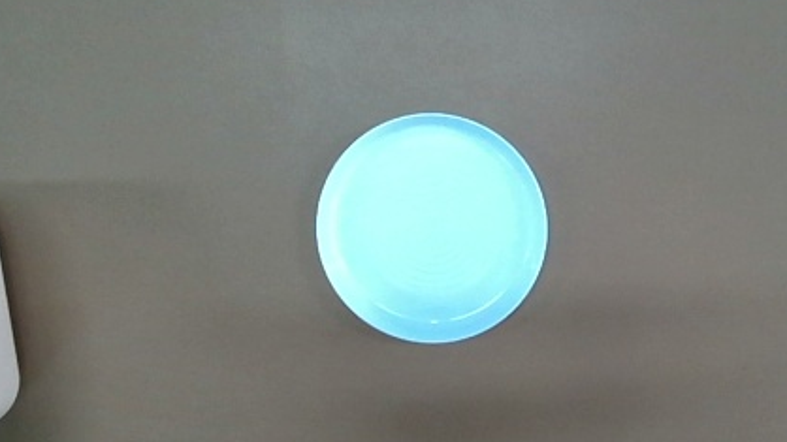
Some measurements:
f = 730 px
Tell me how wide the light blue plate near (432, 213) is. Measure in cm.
18.4 cm

